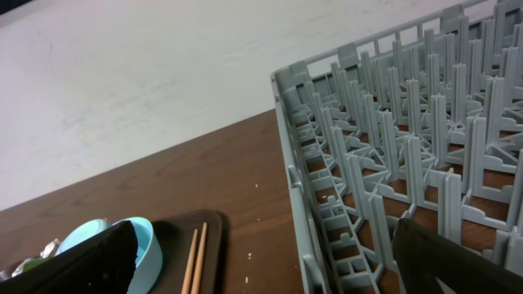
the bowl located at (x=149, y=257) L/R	left
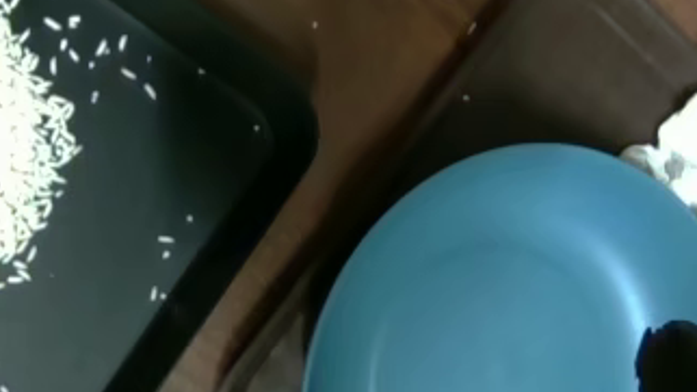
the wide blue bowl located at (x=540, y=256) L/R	right
